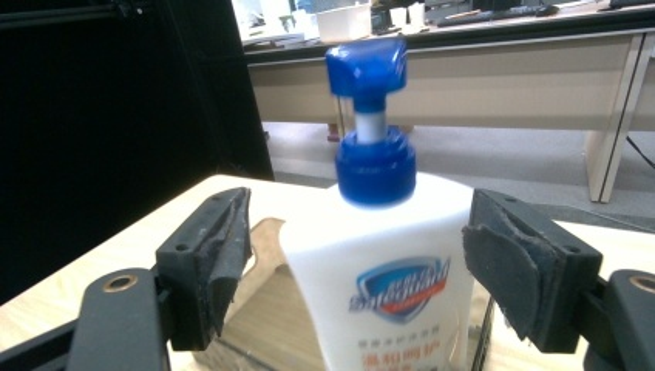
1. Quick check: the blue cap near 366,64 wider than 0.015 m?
yes
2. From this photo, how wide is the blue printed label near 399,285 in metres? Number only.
0.04
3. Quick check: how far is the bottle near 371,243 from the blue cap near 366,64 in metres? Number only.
0.07
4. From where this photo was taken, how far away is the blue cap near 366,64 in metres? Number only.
0.12
